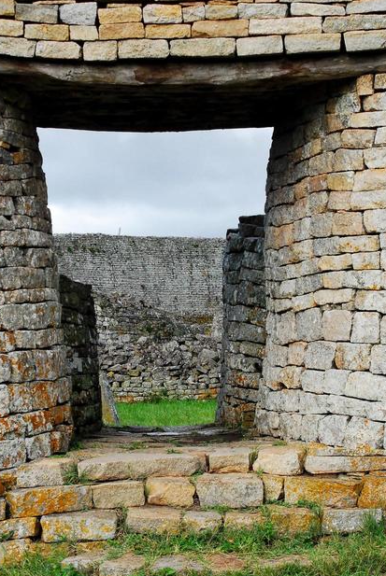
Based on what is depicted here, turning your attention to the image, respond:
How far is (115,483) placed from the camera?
17.5 feet

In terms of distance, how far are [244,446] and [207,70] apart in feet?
9.44

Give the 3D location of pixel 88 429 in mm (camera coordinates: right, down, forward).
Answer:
(-1003, 1359, 7125)

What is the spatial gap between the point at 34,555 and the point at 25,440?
0.80 metres

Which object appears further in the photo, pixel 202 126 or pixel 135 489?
pixel 202 126

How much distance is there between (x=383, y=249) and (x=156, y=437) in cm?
306

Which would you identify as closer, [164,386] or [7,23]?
[7,23]

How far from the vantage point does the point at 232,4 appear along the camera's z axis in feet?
17.5

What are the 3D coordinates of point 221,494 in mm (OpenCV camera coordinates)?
(203, 1452, 5273)

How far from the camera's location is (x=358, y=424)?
17.5 ft

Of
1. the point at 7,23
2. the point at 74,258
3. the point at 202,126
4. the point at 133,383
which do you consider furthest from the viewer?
the point at 74,258

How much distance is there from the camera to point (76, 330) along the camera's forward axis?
7080 millimetres

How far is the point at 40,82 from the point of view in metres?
5.52

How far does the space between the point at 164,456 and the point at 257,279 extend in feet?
8.43

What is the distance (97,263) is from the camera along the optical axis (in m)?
25.1

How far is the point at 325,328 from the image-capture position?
5.60 meters

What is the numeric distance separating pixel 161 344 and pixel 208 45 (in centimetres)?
1056

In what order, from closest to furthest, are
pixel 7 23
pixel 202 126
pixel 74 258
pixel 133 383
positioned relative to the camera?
pixel 7 23, pixel 202 126, pixel 133 383, pixel 74 258

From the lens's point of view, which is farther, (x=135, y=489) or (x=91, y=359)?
(x=91, y=359)

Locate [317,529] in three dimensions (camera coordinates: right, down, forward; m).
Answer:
(0.85, 1.65, 5.13)

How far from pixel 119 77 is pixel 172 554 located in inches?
132

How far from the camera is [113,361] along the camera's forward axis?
15.0 m

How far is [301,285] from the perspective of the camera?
5907 mm
